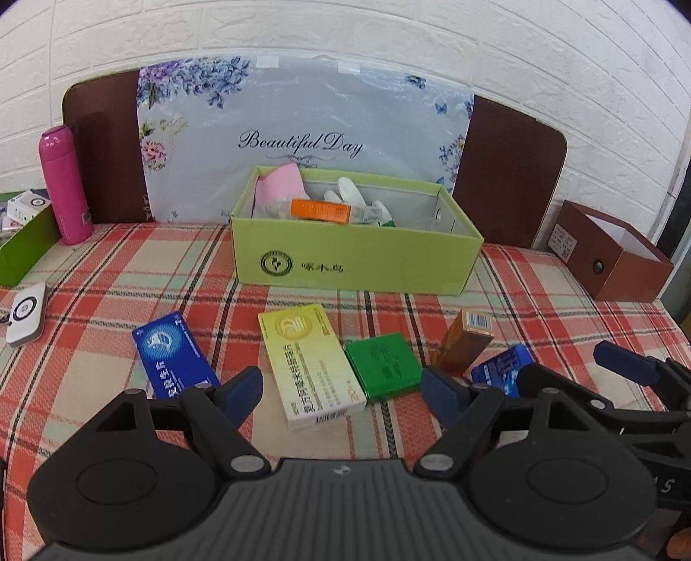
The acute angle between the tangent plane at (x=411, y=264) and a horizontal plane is 89°.
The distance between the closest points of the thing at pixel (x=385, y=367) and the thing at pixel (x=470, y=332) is 18 mm.
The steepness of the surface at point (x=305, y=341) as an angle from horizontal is 1°.
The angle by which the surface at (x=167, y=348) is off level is 1°.
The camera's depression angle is 39°.
